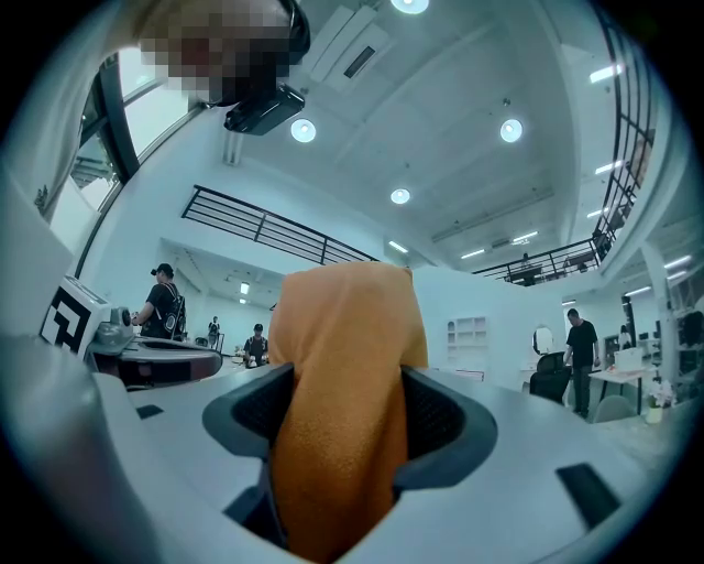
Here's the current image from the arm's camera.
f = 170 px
Estimate how far from the lens the spot at (259, 237) is. Use centimetres. Round it. Answer in JSON. Answer: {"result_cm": 309}
Would the spot at (343, 218) be more than 300 centimeters from the camera in this shot? Answer in JSON. Answer: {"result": true}
How far would I have to move to get from the spot at (343, 218) to the spot at (317, 253) in a straight line (centimetres)? Round it. Answer in JSON. Answer: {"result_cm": 159}
Measure the straight-line distance from the spot at (442, 300) to the spot at (259, 237). Use centimetres. Round it. Answer in JSON. Answer: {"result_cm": 464}
